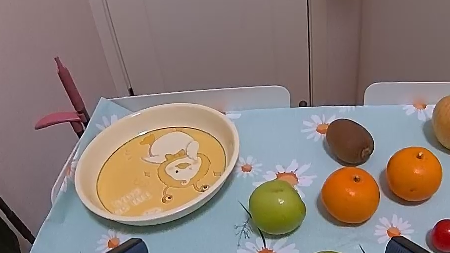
If a printed copy of the photo were rotated by 180 degrees twice, where would the kiwi be, right or left? -> right
Because of the orange fruit at (414, 171), which side of the frame is the safe lane, left or right? -> left
